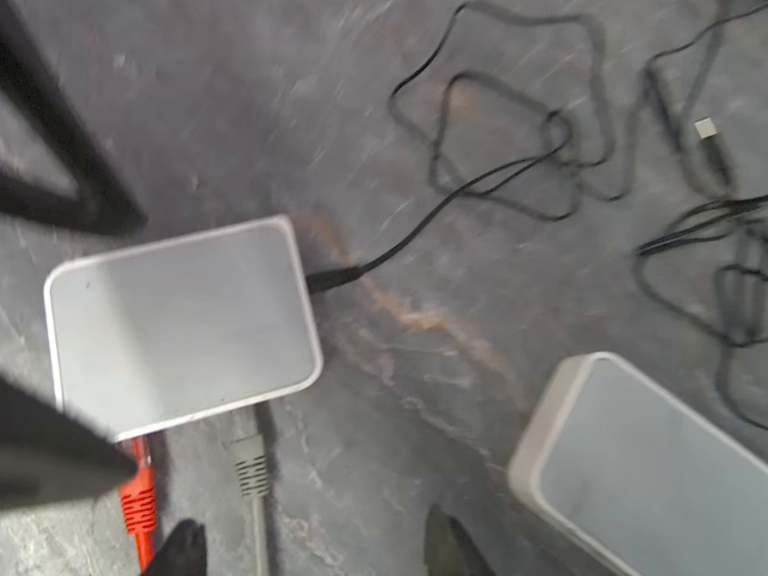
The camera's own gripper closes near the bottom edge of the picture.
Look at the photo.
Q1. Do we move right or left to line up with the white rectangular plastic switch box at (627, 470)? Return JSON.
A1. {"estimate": "right"}

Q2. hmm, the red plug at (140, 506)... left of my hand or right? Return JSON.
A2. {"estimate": "left"}

